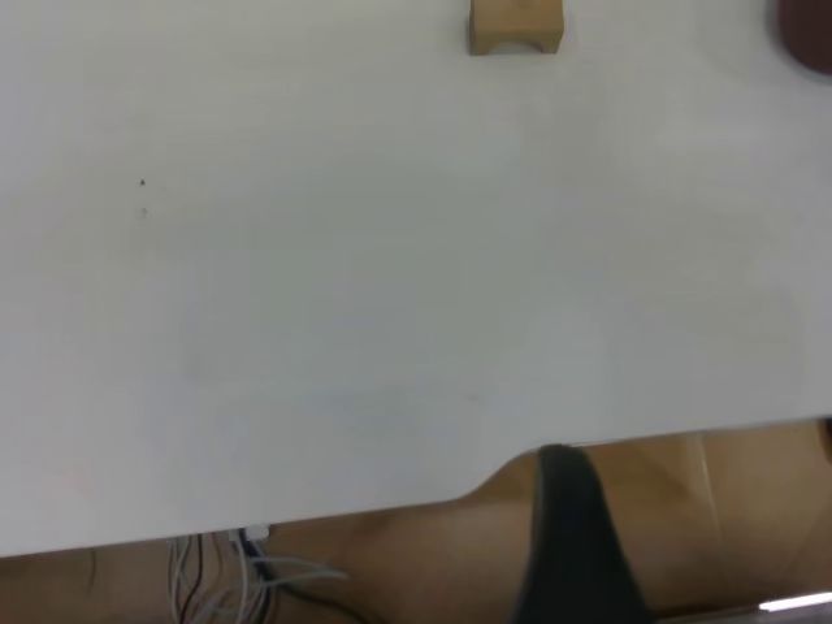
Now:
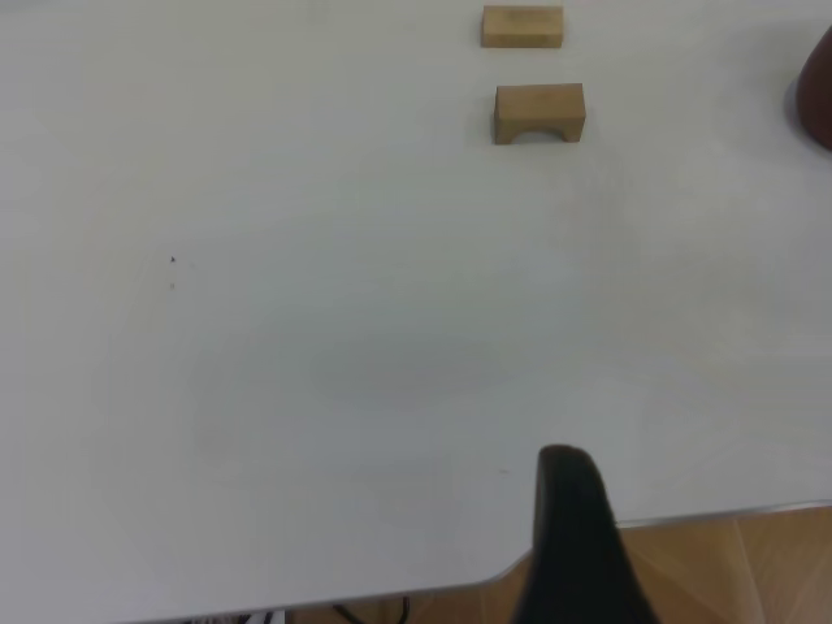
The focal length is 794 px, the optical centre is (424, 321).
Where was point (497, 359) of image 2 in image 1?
[473, 288]
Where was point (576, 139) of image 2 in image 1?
[554, 51]
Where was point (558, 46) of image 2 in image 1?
out of view
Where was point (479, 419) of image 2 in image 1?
[456, 348]
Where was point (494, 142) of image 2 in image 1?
[470, 53]
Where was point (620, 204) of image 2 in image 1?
[597, 123]
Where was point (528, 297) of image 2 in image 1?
[503, 224]
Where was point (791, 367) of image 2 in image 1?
[753, 292]
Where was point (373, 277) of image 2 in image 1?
[349, 204]
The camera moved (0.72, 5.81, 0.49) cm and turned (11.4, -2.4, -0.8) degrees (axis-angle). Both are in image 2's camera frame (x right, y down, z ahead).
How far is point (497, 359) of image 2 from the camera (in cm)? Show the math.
Match in image 1: (473, 288)
Lens distortion: small
Without the rotation = (473, 288) rotated by (-11.4, 2.4, 0.8) degrees = (507, 448)
Parallax in y = 448 − 359 = 89 px
Pixels from centre = 448 − 321 = 127 px
Depth = (focal length × move down − pixels from centre × move ahead) ÷ parallax = (794 × 5.81 − 127 × 0.49) ÷ 89 = (4613.14 − 62.23) ÷ 89 = 4550.91 ÷ 89 = 51.1 cm
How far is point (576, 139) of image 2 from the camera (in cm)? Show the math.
Match in image 1: (554, 51)
Lens distortion: small
Without the rotation = (554, 51) rotated by (-11.4, 2.4, 0.8) degrees = (584, 219)
Parallax in y = 219 − 139 = 80 px
Pixels from centre = 219 − 321 = -102 px
Depth = (focal length × move down − pixels from centre × move ahead) ÷ parallax = (794 × 5.81 − (-102) × 0.49) ÷ 80 = (4613.14 − (-49.98)) ÷ 80 = 4663.12 ÷ 80 = 58.3 cm
